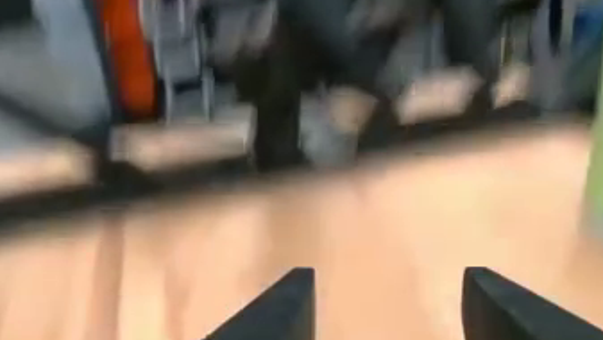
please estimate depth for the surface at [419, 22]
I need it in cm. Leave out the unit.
29.1

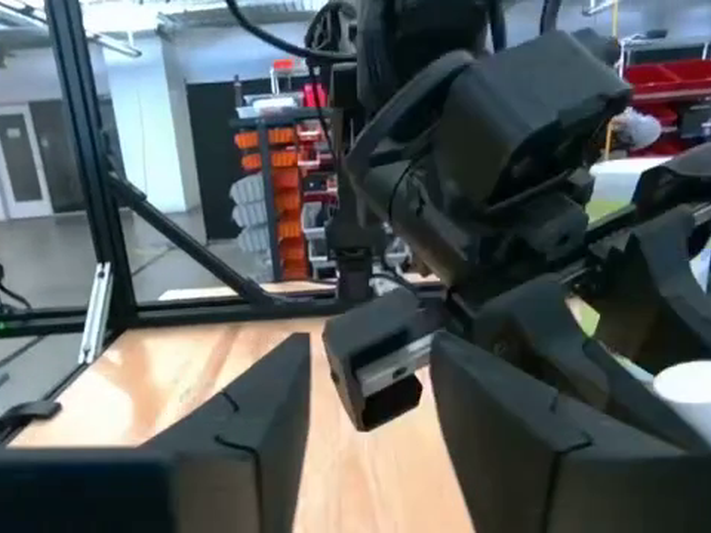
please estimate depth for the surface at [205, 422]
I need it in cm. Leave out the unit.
6.3

